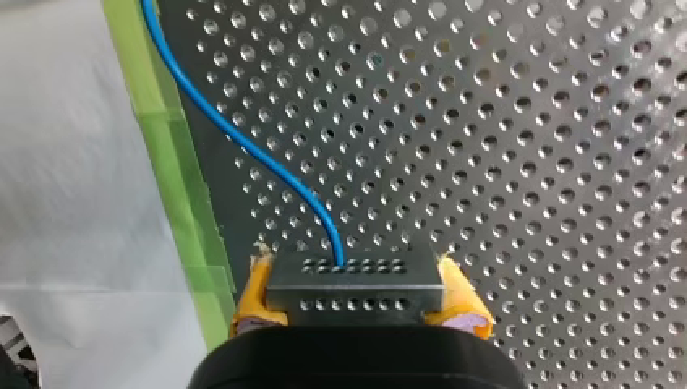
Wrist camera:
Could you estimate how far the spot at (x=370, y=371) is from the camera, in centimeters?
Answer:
7.6 centimeters
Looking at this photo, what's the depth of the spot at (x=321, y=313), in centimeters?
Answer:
11.3 centimeters
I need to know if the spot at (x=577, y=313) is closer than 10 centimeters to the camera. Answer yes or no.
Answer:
No
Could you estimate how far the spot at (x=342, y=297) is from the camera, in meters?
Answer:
0.111 meters
